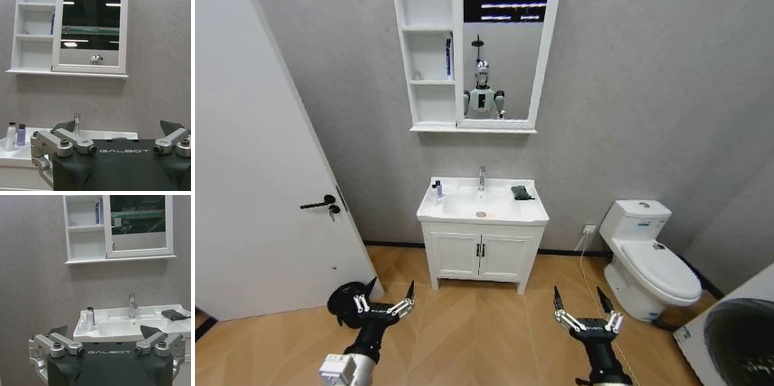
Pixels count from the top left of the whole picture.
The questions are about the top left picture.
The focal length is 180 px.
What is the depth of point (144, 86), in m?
1.204
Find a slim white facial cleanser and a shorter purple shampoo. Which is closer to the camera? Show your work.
Slim white facial cleanser: at (10, 136), depth ≈ 92.0 cm
Shorter purple shampoo: at (21, 134), depth ≈ 102.2 cm
Compare the depths: 92.0 < 102.2
Answer: slim white facial cleanser
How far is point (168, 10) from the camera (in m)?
1.223
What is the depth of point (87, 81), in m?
1.215
